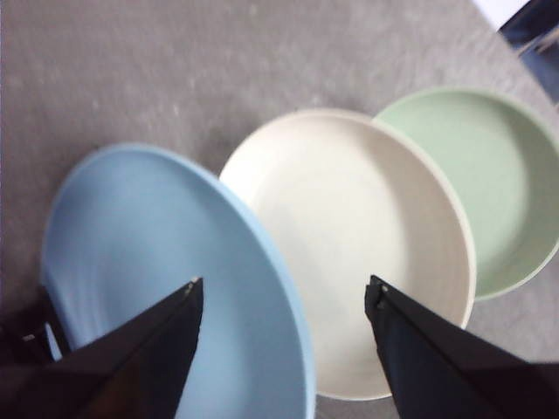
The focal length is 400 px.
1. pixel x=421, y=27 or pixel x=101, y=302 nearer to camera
Pixel x=101, y=302
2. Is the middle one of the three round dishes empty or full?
The middle dish is empty.
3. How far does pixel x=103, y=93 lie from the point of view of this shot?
Approximately 37.8 centimetres
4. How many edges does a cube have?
Twelve edges
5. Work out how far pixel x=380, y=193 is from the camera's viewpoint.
Approximately 26.9 centimetres
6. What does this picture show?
It shows a blue, a cream and a pale green round dish close together on a grey surface, with dark gripper fingers at the bottom edge.
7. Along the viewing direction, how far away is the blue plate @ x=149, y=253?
Approximately 22.9 centimetres
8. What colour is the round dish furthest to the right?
The dish furthest to the right is pale green.
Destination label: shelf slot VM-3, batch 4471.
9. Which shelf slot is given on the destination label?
Slot VM-3
